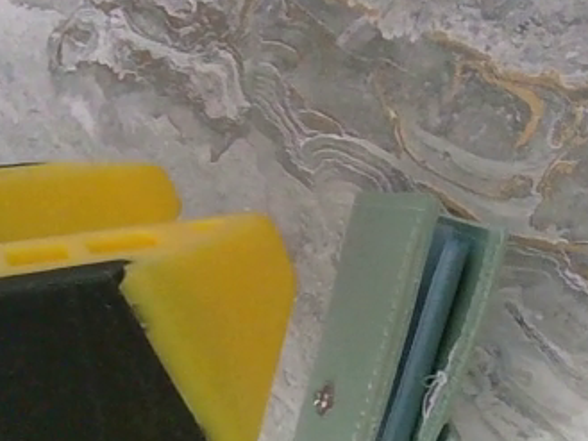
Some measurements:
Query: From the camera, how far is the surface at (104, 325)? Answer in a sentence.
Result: The camera sees the surface at (104, 325) at a depth of 8.4 cm.
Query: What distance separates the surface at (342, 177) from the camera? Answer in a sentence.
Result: The camera depth at the surface at (342, 177) is 21.7 cm.
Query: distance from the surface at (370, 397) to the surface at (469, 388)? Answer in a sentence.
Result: The vector from the surface at (370, 397) to the surface at (469, 388) has a length of 6.5 cm.
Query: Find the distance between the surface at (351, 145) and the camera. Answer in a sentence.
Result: Along the camera's viewing axis, the surface at (351, 145) is 21.6 cm out.
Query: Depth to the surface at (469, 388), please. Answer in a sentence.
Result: The depth of the surface at (469, 388) is 19.1 cm.
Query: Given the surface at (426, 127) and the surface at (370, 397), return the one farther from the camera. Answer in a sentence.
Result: Of the surface at (426, 127) and the surface at (370, 397), the more remote from the camera is the surface at (426, 127).
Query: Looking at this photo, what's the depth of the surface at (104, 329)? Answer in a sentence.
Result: In camera coordinates, the surface at (104, 329) has a depth of 8.4 cm.
